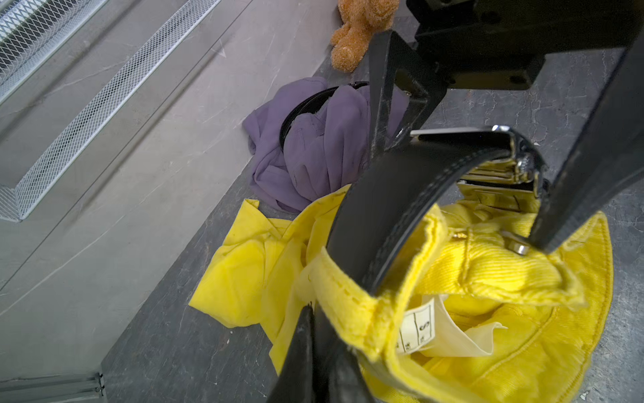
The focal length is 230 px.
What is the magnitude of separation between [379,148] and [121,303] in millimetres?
695

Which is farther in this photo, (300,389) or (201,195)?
(201,195)

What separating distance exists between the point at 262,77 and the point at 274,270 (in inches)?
18.35

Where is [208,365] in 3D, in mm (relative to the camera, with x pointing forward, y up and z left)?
(407, -293, 205)

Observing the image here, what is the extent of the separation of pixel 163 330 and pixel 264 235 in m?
0.307

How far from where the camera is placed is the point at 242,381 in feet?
1.208

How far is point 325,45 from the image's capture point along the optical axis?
2.283 ft

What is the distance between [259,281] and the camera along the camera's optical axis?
38.9cm

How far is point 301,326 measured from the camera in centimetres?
8.2

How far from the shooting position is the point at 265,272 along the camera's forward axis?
38.8cm

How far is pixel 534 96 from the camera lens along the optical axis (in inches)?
14.68

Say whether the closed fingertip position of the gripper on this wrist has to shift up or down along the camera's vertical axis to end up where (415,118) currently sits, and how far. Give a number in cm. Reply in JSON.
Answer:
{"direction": "up", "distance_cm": 10.0}

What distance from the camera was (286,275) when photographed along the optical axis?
34.7cm

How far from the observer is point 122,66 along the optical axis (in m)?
0.399

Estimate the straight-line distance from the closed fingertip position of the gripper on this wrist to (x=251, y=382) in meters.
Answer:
0.374

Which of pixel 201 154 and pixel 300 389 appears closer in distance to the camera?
pixel 300 389

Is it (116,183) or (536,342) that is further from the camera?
(116,183)

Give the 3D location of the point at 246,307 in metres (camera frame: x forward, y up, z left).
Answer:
(0.375, -0.180, 0.126)

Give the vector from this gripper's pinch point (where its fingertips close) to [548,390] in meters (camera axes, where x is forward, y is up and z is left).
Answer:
(0.067, -0.083, -0.163)

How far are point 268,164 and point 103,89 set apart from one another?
299 millimetres

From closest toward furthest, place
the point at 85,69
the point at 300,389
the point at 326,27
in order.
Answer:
the point at 300,389, the point at 85,69, the point at 326,27

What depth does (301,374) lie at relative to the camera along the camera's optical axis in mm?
64

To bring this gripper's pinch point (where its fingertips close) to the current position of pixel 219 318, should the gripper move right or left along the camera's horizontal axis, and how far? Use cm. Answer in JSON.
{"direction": "left", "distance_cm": 18.2}

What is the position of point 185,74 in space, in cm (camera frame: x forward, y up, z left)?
(47.1, 23.0, 28.6)

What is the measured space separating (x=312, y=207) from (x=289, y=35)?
473 mm

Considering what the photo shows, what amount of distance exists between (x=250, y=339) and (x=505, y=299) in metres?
0.415

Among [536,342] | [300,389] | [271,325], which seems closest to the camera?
[300,389]
